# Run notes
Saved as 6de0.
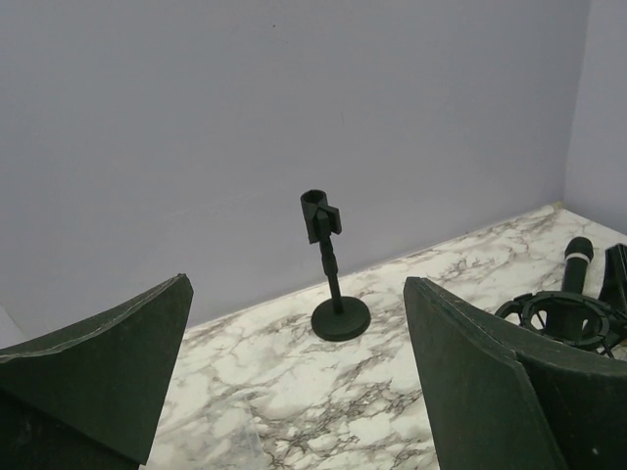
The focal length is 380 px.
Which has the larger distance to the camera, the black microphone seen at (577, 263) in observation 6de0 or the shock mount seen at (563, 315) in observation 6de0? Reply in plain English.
The black microphone lies farther out.
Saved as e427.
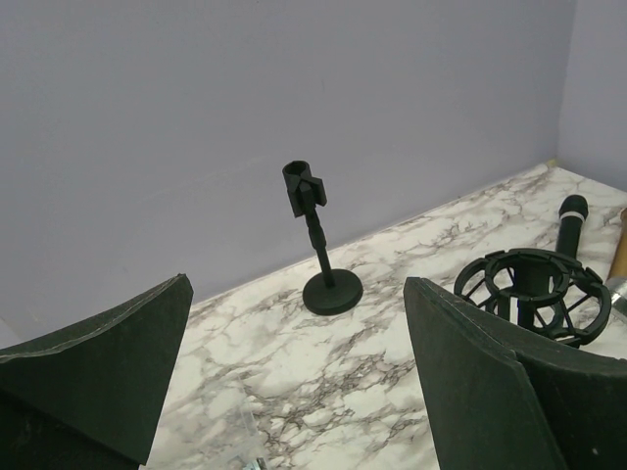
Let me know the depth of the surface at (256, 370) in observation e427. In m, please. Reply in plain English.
Somewhere near 0.593 meters.
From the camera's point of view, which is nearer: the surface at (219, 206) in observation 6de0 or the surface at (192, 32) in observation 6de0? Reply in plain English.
Going with the surface at (192, 32) in observation 6de0.
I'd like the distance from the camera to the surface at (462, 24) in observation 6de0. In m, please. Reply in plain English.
About 0.684 meters.
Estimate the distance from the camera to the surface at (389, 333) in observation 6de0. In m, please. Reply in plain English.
It's roughly 0.661 meters from the lens.
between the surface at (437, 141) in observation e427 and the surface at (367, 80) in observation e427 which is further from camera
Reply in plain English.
I'd go with the surface at (437, 141) in observation e427.
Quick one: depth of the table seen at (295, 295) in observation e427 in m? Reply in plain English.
That's 0.720 meters.
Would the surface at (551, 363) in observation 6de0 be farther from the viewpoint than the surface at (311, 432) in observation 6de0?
no
